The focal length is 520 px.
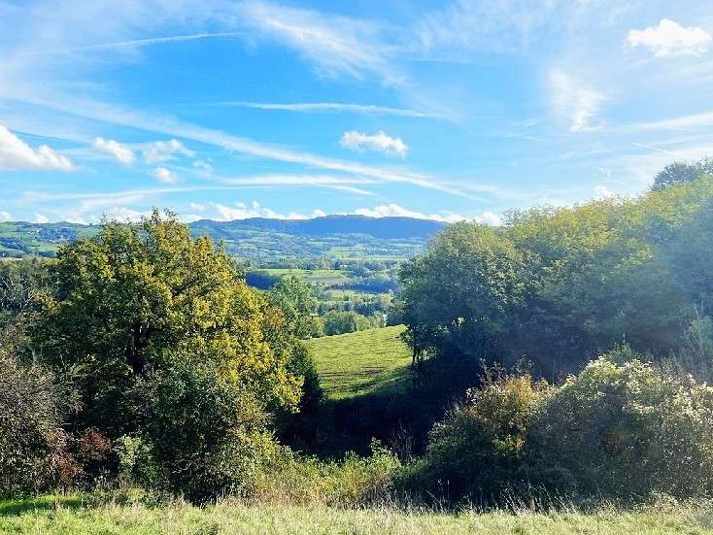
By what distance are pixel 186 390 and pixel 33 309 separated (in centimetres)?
1504

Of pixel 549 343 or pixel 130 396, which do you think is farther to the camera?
pixel 549 343

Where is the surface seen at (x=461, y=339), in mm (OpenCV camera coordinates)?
(7165, 4899, 36529)

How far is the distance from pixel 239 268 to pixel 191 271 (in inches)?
393

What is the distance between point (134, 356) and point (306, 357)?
54.8 feet

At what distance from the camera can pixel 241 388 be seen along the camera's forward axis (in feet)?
57.9

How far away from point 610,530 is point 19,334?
2090 centimetres

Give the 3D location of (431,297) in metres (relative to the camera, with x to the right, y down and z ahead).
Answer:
(5.28, 2.11, 37.55)

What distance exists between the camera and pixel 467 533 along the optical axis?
38.7 ft

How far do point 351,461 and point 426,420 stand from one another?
10.0 meters

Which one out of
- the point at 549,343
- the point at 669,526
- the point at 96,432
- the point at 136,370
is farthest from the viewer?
the point at 549,343

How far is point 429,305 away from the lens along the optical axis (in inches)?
1469

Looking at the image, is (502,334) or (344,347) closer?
(502,334)

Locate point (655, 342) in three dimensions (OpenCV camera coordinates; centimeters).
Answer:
(1703, 425, 3098)

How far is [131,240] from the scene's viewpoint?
81.2 feet

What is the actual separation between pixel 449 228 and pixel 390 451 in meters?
19.6

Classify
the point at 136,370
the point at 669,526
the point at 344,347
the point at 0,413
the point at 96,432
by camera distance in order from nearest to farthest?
the point at 669,526 < the point at 0,413 < the point at 96,432 < the point at 136,370 < the point at 344,347

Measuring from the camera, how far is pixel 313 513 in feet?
46.7

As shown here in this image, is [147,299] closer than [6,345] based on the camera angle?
No

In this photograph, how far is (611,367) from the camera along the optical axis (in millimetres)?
17431

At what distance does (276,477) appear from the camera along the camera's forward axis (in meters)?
20.0

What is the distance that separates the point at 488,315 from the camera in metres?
35.4

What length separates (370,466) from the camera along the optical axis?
2439cm
